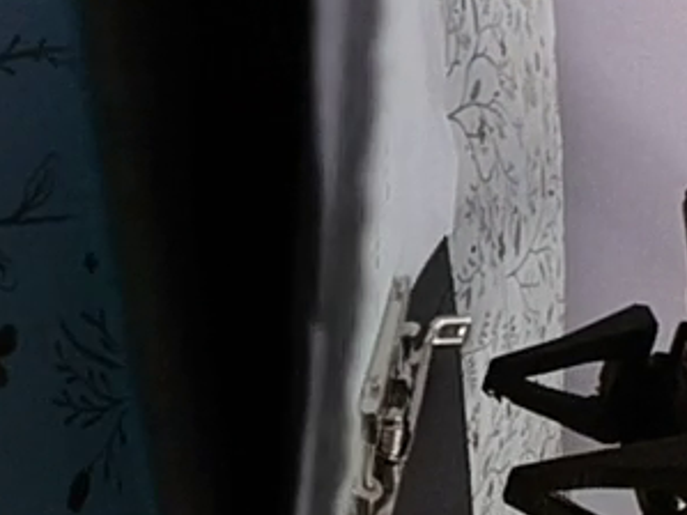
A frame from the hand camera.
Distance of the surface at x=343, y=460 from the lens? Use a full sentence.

The surface at x=343, y=460 appears at a camera distance of 20.7 centimeters.

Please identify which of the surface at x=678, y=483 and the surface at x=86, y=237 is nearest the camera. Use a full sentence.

Of the surface at x=86, y=237 and the surface at x=678, y=483, the one nearer the lens is the surface at x=86, y=237.

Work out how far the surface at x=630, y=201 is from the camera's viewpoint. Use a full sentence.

From the look of it, the surface at x=630, y=201 is 71.3 centimeters from the camera.

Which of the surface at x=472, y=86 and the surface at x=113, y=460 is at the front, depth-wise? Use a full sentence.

Comparing the surface at x=472, y=86 with the surface at x=113, y=460, the nearer to the camera is the surface at x=113, y=460.

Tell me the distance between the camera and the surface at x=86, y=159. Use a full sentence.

The surface at x=86, y=159 appears at a camera distance of 14.1 centimeters.

